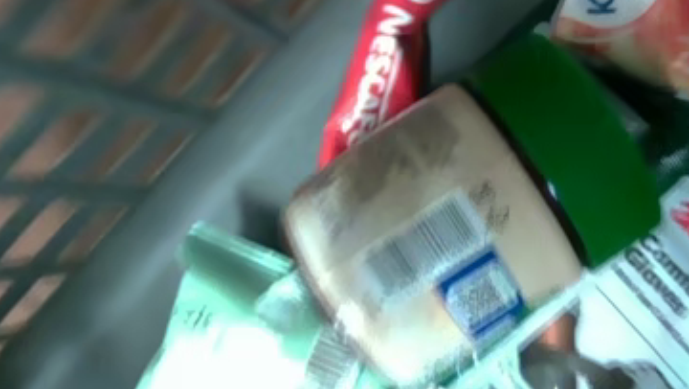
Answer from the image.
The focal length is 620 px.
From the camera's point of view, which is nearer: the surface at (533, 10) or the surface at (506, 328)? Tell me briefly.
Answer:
The surface at (506, 328) is closer to the camera.
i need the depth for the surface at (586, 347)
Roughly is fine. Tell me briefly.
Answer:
The camera is 20 centimeters from the surface at (586, 347).
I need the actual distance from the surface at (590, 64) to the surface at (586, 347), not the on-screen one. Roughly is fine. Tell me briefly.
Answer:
It comes to 9 centimeters.
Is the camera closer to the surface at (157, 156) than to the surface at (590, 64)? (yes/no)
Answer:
no
